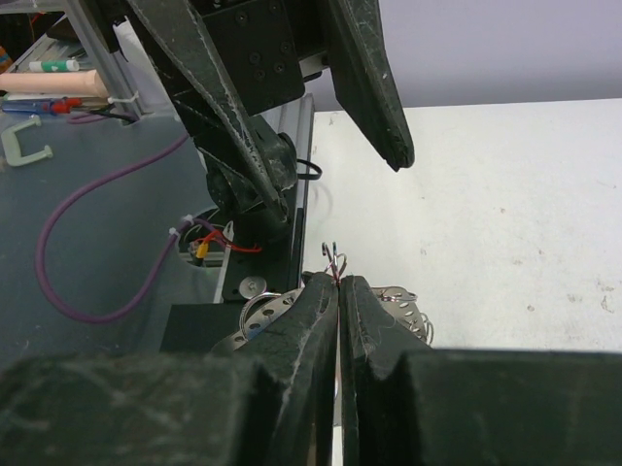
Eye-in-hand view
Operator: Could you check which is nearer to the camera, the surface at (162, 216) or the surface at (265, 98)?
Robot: surface at (265, 98)
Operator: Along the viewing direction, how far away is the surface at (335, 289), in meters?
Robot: 0.136
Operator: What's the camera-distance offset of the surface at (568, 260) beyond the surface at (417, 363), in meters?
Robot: 0.408
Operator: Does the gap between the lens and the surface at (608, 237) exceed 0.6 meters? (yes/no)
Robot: no
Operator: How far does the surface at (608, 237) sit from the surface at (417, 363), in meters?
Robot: 0.538
